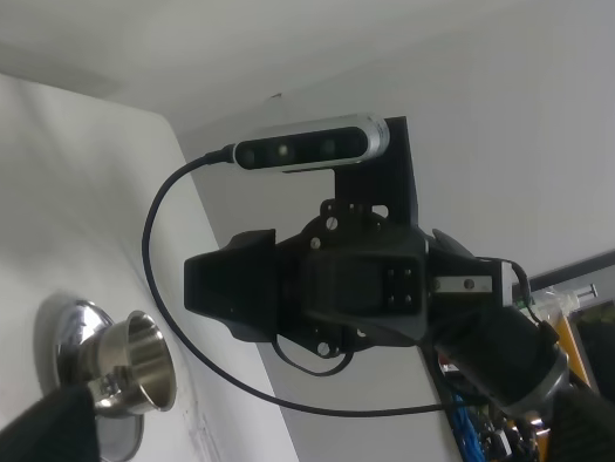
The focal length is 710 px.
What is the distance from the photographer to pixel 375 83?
902mm

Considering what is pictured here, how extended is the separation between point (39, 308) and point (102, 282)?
9.4cm

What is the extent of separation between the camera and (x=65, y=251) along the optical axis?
430mm

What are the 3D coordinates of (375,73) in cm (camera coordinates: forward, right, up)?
(89.9, 8.6, 19.9)

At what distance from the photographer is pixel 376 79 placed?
901 millimetres

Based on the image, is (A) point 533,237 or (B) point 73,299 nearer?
(B) point 73,299

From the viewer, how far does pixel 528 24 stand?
877mm

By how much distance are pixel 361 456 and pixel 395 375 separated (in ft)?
0.387

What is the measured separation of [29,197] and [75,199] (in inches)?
2.39

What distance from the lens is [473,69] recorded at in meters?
0.889

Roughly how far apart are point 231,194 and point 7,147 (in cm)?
50.4

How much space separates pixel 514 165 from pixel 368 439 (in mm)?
395

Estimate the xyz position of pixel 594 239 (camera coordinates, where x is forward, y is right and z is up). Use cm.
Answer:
(90.6, 36.3, -1.1)

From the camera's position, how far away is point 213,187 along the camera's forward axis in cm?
89.8

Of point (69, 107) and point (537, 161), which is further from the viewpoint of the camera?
point (537, 161)

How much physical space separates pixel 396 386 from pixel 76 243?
553 millimetres

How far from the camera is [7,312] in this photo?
0.344 metres

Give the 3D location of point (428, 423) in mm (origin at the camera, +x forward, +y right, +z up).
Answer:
(909, 154, -246)

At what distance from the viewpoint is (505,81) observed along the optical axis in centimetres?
88.8

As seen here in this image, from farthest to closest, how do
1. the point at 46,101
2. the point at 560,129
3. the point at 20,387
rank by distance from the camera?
1. the point at 560,129
2. the point at 46,101
3. the point at 20,387

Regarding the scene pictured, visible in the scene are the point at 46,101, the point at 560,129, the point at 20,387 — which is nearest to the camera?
the point at 20,387

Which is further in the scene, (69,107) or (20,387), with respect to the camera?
(69,107)

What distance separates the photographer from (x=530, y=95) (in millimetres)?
888
